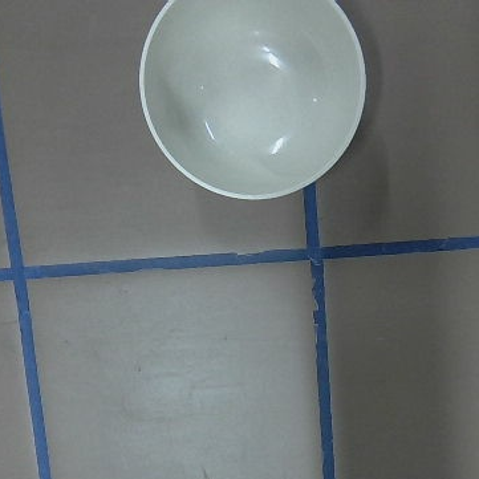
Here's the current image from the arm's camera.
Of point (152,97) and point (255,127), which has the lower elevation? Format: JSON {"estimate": "point (255,127)"}
